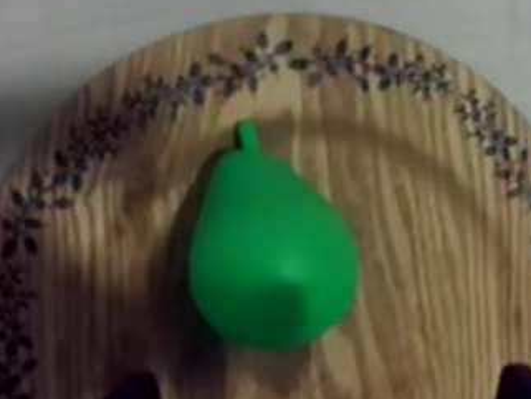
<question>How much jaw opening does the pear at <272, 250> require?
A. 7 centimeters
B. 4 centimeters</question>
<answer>A</answer>
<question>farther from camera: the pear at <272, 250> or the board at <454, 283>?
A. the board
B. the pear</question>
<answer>A</answer>
